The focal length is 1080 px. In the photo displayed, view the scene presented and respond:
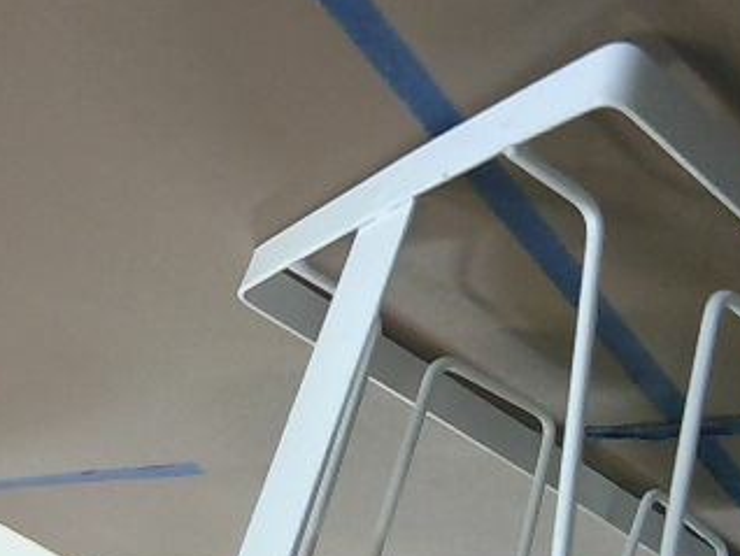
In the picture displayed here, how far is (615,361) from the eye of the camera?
28.3 cm

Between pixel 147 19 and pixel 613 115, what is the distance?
0.096 m

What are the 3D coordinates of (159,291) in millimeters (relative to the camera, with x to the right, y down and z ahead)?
(-61, 4, 319)

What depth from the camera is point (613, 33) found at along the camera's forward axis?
0.639ft

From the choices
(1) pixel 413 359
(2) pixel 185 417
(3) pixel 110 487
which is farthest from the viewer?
(3) pixel 110 487

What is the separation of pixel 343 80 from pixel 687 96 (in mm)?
70

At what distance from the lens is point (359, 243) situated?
0.243 m

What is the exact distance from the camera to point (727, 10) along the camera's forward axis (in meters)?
0.184

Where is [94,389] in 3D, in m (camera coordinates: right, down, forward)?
(-0.098, 0.040, 0.390)

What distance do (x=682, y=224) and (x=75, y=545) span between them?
1.413ft

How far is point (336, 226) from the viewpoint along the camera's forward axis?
25.2 cm

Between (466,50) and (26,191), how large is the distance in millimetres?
140

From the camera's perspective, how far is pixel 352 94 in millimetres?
228

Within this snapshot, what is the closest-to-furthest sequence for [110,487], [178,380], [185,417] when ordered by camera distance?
[178,380], [185,417], [110,487]

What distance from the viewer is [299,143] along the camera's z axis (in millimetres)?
245

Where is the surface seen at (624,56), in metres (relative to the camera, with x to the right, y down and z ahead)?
(0.044, -0.038, 0.187)

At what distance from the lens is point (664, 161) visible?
0.714 feet

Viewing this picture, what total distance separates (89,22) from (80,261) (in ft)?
0.331

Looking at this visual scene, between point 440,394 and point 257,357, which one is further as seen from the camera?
point 257,357

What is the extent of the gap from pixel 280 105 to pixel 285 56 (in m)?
0.015

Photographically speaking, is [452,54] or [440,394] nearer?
[452,54]

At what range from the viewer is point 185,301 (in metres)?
0.319
